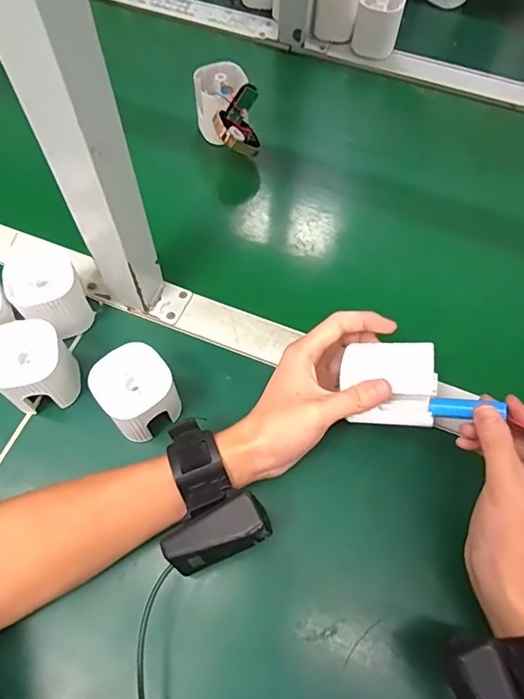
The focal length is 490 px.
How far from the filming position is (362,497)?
0.39 m

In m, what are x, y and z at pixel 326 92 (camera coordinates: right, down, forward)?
(0.090, -0.360, 0.682)

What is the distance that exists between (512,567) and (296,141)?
23.48 inches

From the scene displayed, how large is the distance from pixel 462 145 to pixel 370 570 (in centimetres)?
55.3

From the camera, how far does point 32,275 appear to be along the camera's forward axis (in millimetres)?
406

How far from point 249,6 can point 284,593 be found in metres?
0.75

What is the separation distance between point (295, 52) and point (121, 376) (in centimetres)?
53.8

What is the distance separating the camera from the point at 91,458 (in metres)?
0.42

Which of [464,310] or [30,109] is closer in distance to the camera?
[30,109]

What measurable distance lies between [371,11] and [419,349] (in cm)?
49.8

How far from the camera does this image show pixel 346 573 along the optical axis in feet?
1.23

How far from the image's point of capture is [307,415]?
12.95 inches

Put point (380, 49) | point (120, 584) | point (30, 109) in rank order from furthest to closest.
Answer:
point (380, 49)
point (120, 584)
point (30, 109)

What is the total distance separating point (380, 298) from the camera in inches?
28.26

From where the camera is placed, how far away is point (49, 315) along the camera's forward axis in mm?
399

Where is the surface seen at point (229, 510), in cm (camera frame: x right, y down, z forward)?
(-2.1, 10.6, 32.2)

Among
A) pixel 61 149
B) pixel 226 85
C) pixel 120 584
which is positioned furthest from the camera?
pixel 226 85

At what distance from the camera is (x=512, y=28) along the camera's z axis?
69.3cm

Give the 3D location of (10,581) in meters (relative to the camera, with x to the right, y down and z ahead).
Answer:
(-0.152, 0.140, 0.296)

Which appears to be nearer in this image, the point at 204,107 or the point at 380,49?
the point at 204,107

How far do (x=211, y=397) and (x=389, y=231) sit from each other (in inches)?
16.57

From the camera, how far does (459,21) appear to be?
703 millimetres

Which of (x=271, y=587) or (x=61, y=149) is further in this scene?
(x=271, y=587)
